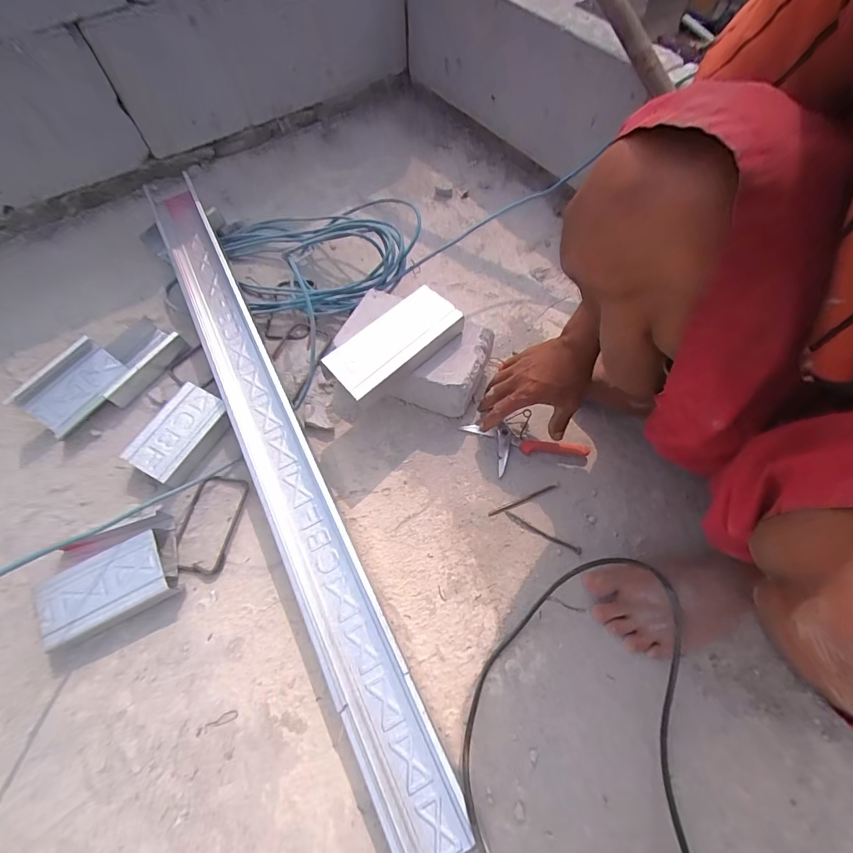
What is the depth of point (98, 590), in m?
0.44
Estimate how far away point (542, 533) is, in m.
0.50
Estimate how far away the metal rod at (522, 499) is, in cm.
51.8
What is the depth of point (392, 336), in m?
0.49
